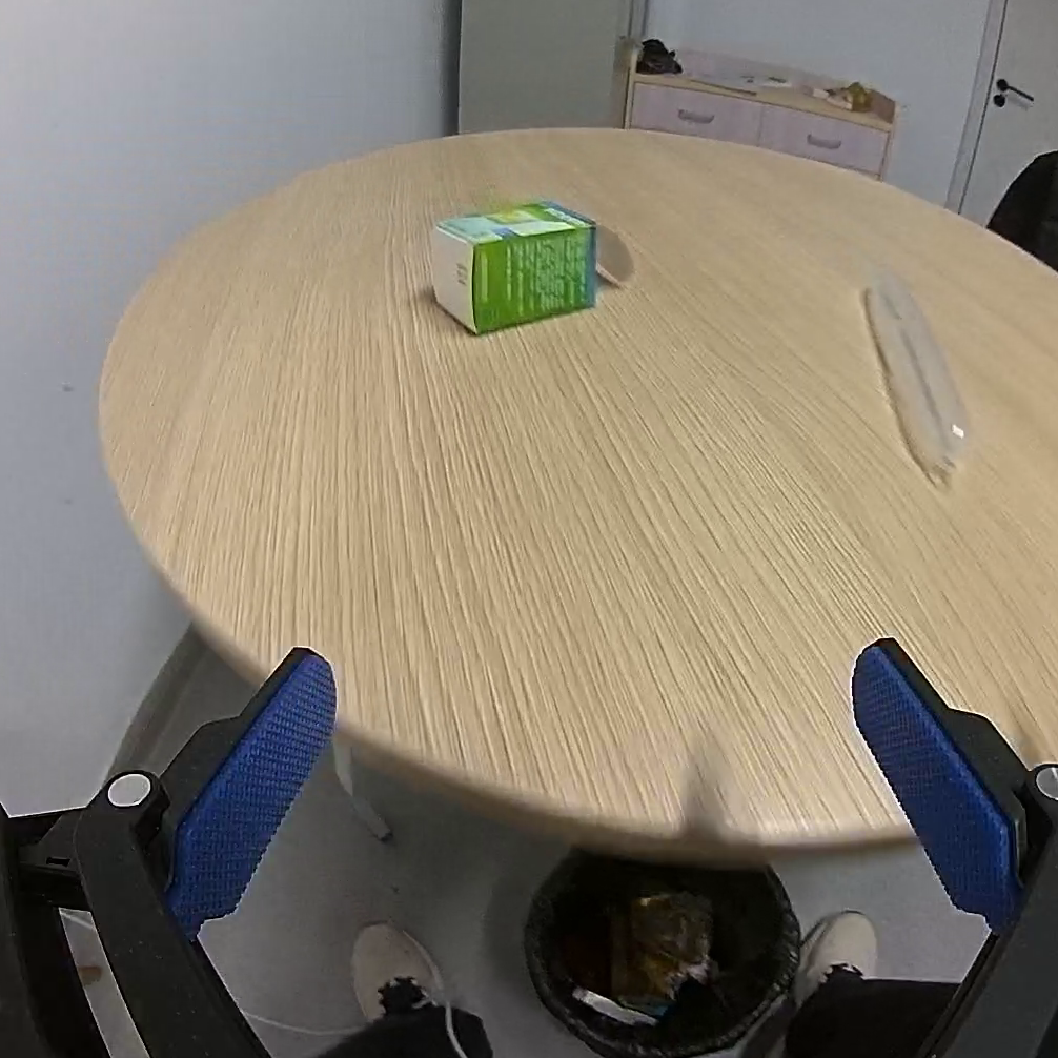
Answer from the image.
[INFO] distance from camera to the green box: 29.8 cm
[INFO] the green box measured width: 8.4 cm
